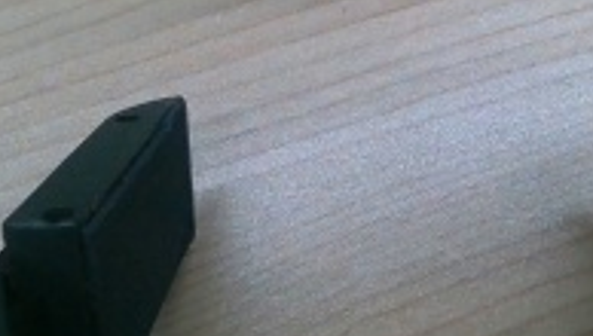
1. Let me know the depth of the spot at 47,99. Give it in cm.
It's about 12.3 cm away.
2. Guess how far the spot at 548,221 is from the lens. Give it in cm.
I'd say 10.9 cm.
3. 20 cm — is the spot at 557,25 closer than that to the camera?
Yep.
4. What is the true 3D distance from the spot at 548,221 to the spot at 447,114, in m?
About 0.025 m.
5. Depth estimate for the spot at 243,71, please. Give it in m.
About 0.123 m.
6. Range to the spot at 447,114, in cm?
11.8 cm from the camera.
